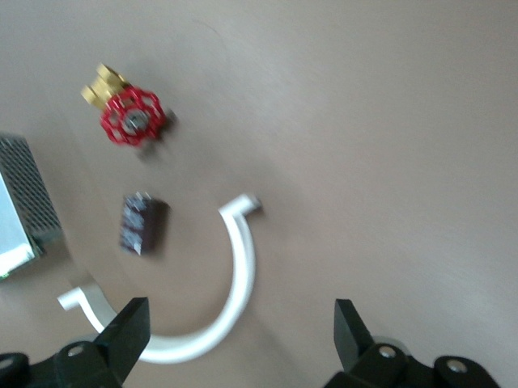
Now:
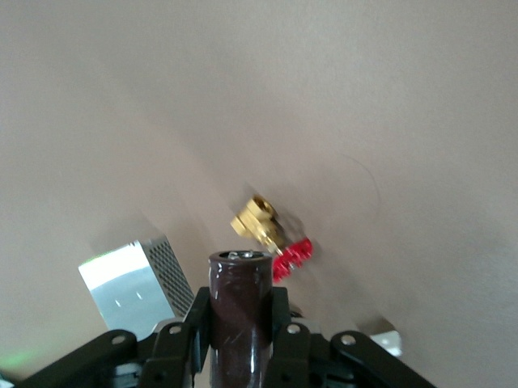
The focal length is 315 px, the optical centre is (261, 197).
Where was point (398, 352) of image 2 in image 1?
[248, 205]
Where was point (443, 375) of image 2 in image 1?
[306, 244]
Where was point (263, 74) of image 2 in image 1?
out of view
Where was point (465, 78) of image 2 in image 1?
out of view
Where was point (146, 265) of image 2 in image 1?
out of view
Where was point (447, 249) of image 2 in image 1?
[293, 99]
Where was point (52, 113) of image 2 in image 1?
out of view
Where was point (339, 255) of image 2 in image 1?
[195, 124]
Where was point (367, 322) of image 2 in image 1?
[227, 195]
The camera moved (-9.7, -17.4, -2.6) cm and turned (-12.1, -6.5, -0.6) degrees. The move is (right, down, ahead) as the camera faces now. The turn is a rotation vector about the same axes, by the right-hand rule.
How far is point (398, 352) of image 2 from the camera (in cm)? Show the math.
Same point in image 1: (248, 205)
Lens distortion: small
With the camera's turn undone = (248, 205) rotated by (12.1, 6.5, 0.6) degrees = (284, 138)
Shift in y = 138 - 352 = -214 px
Pixels from centre = 138 - 197 = -59 px
Depth = (focal length * move down - pixels from centre * move ahead) / shift = (315 * (-17.4) - (-59) * (-2.6)) / (-214) = (-5481 - 153.4) / (-214) = -5634.4 / (-214) = 26.3 cm
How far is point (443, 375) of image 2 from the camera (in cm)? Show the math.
Same point in image 1: (306, 244)
Lens distortion: small
With the camera's turn undone = (306, 244) rotated by (12.1, 6.5, 0.6) degrees = (343, 178)
Shift in y = 178 - 375 = -197 px
Pixels from centre = 178 - 197 = -19 px
Depth = (focal length * move down - pixels from centre * move ahead) / shift = (315 * (-17.4) - (-19) * (-2.6)) / (-197) = (-5481 - 49.4) / (-197) = -5530.4 / (-197) = 28.1 cm
